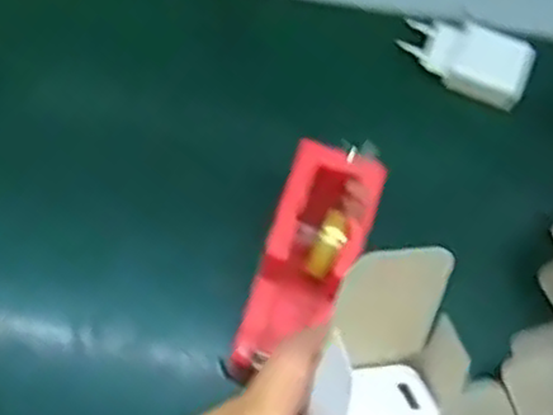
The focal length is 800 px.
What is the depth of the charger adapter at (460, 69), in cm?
52.4
